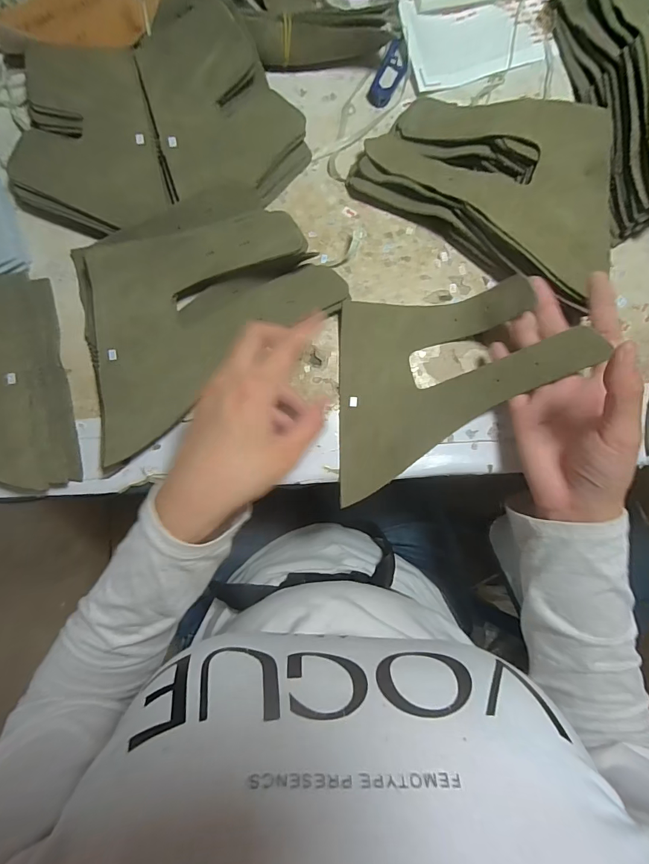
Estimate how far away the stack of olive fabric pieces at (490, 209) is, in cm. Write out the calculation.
Endpoints: (348, 190), (609, 190)
True size: about 20.6 cm
Size in pixels = 609 - 348 = 261 px
Focal length: about 410 px
Distance = focal length * true size / size in pixels = 410 * 20.6 / 261 = 32.4 cm
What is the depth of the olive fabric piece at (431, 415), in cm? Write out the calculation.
Endpoints: (340, 502), (613, 346)
True size: about 24.2 cm
Size in pixels = sqrt((613 - 340)^2 + (502 - 346)^2) = 314 px
Distance = focal length * true size / size in pixels = 410 * 24.2 / 314 = 31.6 cm
